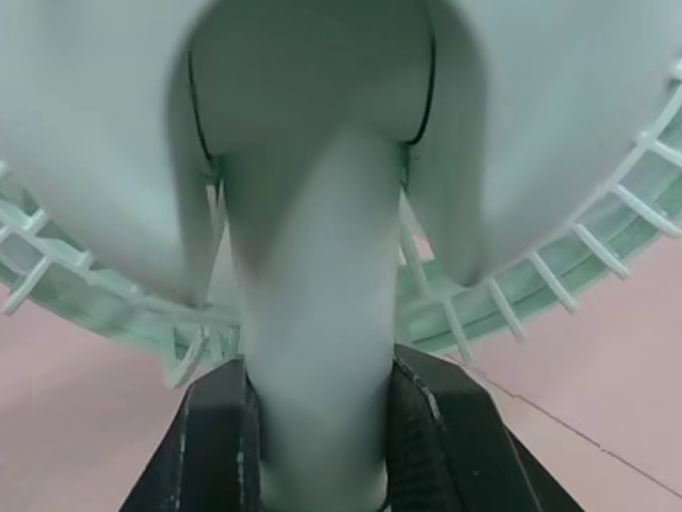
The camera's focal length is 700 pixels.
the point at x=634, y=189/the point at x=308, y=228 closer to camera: The point at x=308, y=228
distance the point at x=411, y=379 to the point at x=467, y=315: 3.2 cm
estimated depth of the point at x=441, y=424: 6.9 cm
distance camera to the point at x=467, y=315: 10.7 cm
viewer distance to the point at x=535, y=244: 6.6 cm
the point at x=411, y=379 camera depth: 7.7 cm
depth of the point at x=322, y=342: 7.6 cm
